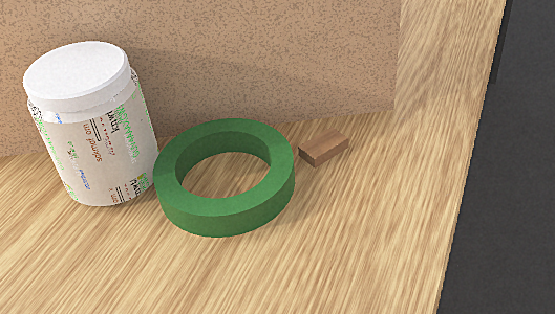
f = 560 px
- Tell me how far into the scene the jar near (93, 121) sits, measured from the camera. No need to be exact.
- 390 millimetres.
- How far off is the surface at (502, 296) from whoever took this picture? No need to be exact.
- 1114 millimetres.
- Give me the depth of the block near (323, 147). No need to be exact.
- 465 millimetres.
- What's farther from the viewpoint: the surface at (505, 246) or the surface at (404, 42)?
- The surface at (505, 246).
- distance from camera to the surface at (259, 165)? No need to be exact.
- 471 millimetres.
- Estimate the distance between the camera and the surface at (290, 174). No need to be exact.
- 427 millimetres.
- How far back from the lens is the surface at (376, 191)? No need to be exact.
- 440 millimetres.
